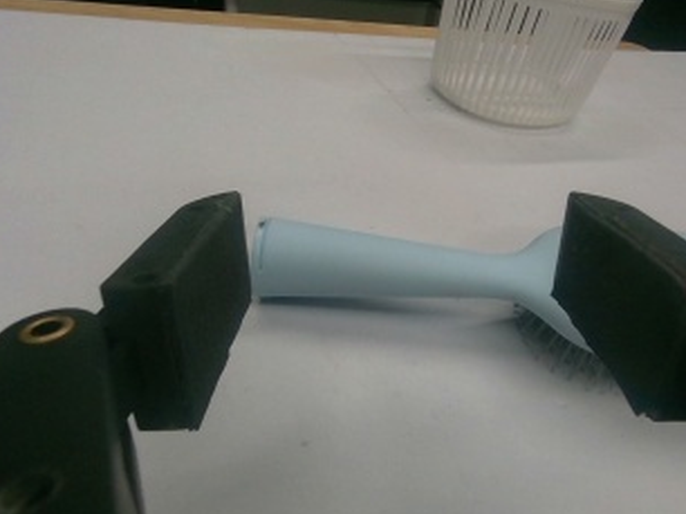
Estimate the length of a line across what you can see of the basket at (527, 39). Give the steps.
True size ≈ 12.4 cm
Edge pixels: (433, 57), (608, 57)
Size in the image = 608 - 433 = 175 px
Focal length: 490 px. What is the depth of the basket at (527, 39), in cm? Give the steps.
Distance from the camera = focal length * true size / size in the image = 490 * 12.4 / 175 = 34.7 cm
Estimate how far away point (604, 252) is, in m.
0.095
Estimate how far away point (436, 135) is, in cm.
32.6
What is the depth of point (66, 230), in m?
0.195
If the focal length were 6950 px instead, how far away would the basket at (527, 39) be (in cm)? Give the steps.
Distance from the camera = focal length * true size / size in the image = 6950 * 12.4 / 175 = 492.5 cm
